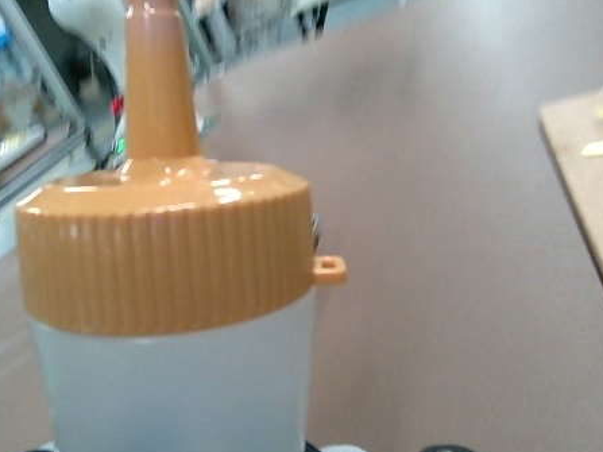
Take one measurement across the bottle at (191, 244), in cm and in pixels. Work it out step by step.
Physical span ≈ 5.0 cm
Edges: (19, 244), (312, 244)
Apparent span = 312 - 19 = 293 px
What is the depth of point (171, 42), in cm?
9.2
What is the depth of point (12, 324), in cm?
70.8
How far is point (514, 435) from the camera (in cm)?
29.8
